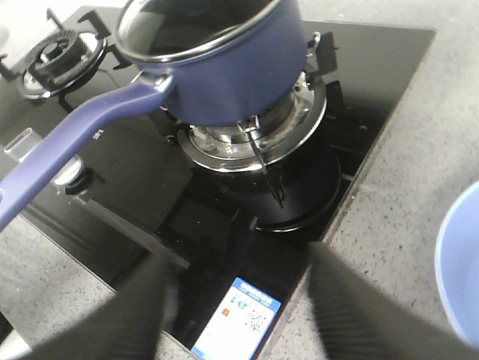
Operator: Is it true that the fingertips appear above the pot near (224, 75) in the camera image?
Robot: No.
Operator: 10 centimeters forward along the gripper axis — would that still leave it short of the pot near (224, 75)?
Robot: yes
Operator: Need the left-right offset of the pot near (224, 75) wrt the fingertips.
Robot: Maybe 1.1 centimeters to the left.
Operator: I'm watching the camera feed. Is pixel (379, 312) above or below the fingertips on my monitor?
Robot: Pixel (379, 312) appears below the fingertips in the photo.
